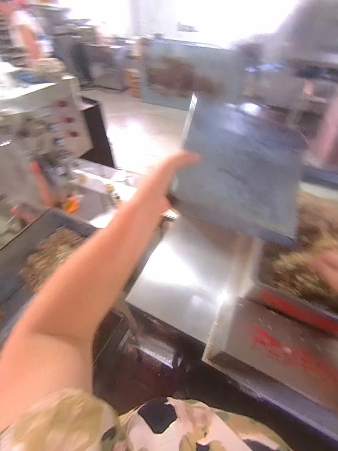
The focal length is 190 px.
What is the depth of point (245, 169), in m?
0.381
